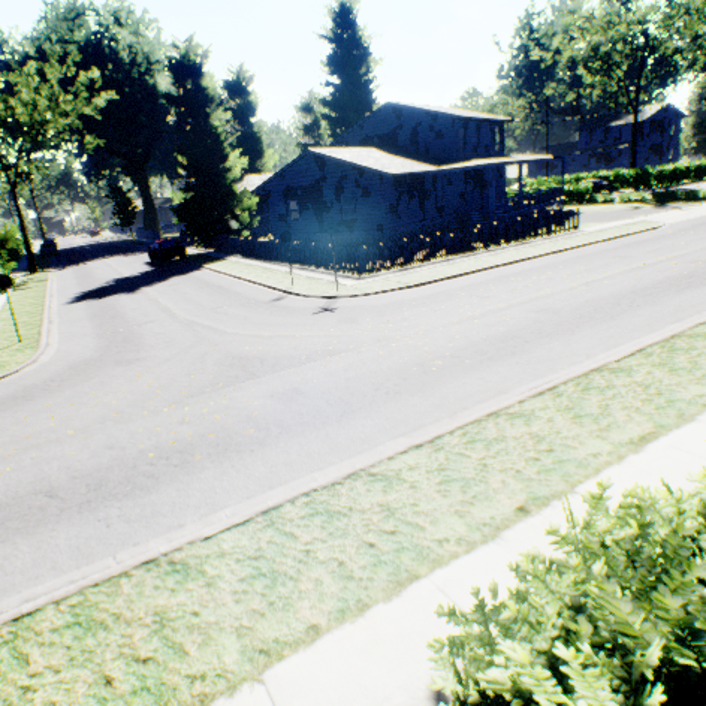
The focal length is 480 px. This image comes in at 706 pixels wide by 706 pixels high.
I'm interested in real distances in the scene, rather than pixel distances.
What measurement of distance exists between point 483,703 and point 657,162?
90.8 m

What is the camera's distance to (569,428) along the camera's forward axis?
737 cm

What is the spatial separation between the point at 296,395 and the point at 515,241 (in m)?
20.0

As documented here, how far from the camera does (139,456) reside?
780cm

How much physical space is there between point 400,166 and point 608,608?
3029 cm

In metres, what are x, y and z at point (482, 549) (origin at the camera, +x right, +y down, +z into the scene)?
(1.31, 2.00, 5.26)

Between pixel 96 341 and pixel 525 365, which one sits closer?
pixel 525 365

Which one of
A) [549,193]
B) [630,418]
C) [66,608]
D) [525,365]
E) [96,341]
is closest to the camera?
[66,608]

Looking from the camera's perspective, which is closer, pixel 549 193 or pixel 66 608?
pixel 66 608

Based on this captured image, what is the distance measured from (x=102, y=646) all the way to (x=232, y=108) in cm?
6662

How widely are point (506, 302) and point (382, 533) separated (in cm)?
1065

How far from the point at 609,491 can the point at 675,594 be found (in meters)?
3.20

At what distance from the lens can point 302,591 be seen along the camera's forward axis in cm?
489

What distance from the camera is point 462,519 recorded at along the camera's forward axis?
5.70 m

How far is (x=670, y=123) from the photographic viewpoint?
7445 centimetres

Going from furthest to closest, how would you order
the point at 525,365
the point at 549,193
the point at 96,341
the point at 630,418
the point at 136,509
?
the point at 549,193 > the point at 96,341 > the point at 525,365 > the point at 630,418 > the point at 136,509

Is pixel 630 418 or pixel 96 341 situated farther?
pixel 96 341

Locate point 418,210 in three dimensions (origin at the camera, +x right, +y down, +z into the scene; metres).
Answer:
(4.40, -9.98, 32.67)

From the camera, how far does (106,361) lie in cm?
1281

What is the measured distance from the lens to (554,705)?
8.71ft

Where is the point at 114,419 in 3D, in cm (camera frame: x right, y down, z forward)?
(-470, 127, 922)

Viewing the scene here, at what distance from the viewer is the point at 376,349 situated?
462 inches

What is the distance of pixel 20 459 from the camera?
8012 millimetres
